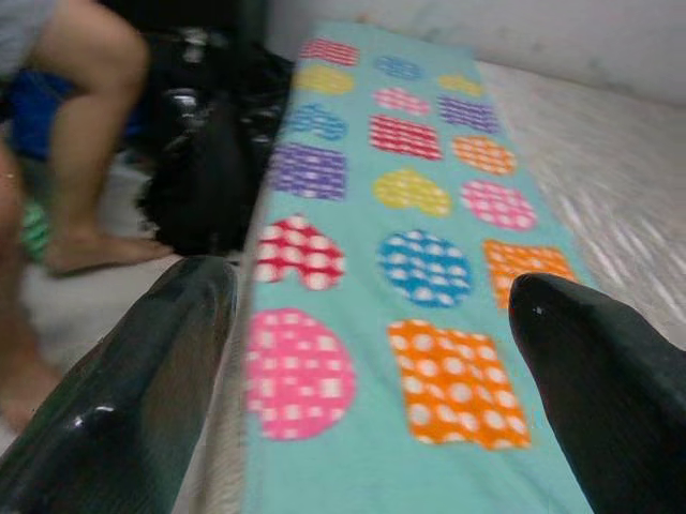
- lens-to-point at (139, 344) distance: 64 millimeters
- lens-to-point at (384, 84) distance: 965 millimeters
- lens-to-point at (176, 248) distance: 1022 millimeters
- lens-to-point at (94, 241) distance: 895 millimeters
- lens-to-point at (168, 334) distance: 67 millimeters
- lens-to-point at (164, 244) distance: 1021 millimeters
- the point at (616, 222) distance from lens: 767 millimeters
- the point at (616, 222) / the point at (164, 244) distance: 938 millimeters
